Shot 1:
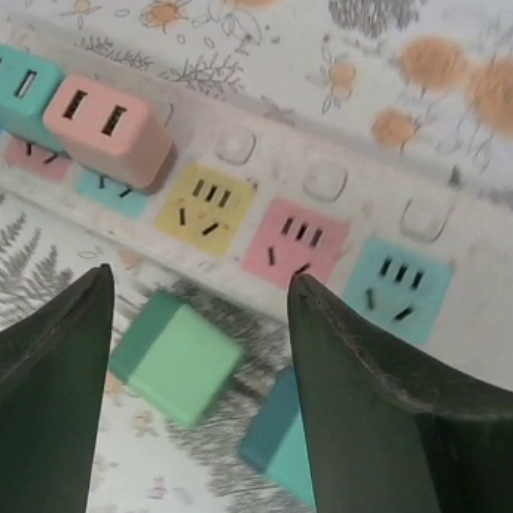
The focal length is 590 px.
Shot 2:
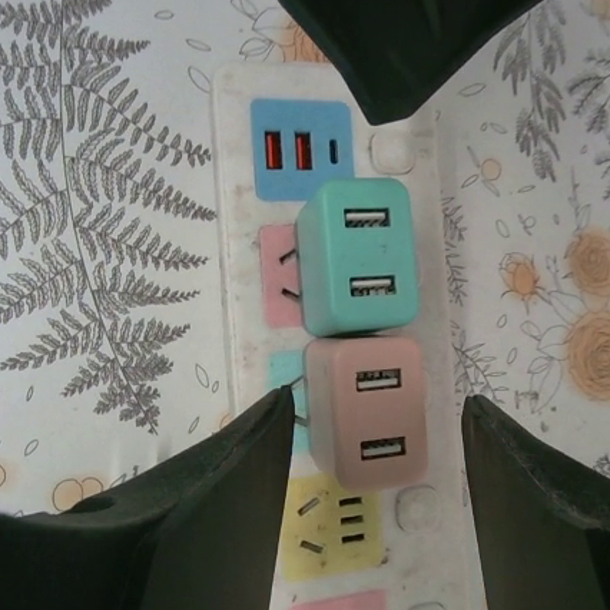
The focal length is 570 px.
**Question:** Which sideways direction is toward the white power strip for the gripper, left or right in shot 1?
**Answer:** right

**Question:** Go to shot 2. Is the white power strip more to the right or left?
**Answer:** right

